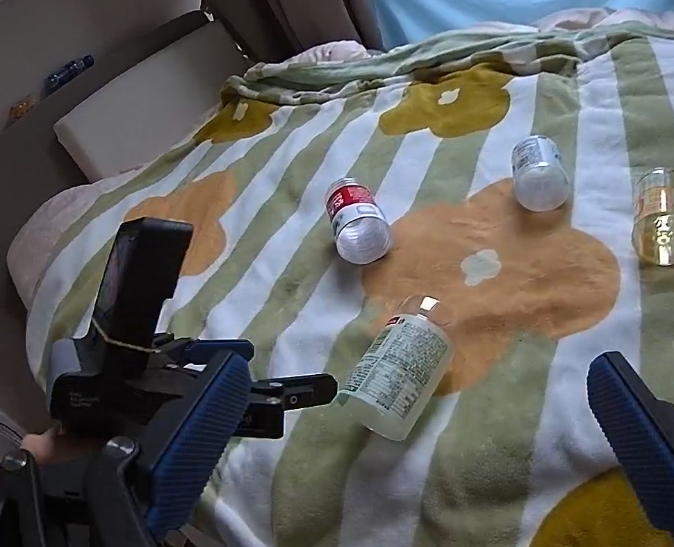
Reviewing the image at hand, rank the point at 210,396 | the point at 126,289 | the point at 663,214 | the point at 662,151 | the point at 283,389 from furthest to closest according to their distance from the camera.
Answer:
the point at 662,151 → the point at 663,214 → the point at 283,389 → the point at 126,289 → the point at 210,396

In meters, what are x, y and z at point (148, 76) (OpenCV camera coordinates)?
(-0.566, -0.539, 1.046)

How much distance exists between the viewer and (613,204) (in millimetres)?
374

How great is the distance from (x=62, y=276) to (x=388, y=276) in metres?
0.591

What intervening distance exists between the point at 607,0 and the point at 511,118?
2.354 feet

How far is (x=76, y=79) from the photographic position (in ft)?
3.069

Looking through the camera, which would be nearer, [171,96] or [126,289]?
[126,289]

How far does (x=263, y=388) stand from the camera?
217mm

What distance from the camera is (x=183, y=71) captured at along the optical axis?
1123 mm

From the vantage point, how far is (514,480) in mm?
250

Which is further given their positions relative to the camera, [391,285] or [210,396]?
[391,285]

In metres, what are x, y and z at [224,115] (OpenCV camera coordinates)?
(-0.292, -0.384, 0.991)

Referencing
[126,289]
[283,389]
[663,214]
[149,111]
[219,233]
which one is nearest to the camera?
[126,289]

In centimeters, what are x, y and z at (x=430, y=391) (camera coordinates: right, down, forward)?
(6.9, 9.1, 31.2)

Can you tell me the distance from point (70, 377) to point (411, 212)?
0.441 m

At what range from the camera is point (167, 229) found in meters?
0.200

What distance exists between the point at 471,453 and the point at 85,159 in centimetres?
107.2

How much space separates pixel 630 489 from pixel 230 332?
1.450ft

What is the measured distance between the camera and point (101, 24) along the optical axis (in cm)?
101.5

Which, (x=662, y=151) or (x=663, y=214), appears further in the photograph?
(x=662, y=151)

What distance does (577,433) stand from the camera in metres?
0.240

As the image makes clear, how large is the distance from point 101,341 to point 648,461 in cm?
21.6

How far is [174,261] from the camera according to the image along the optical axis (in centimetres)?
20.4
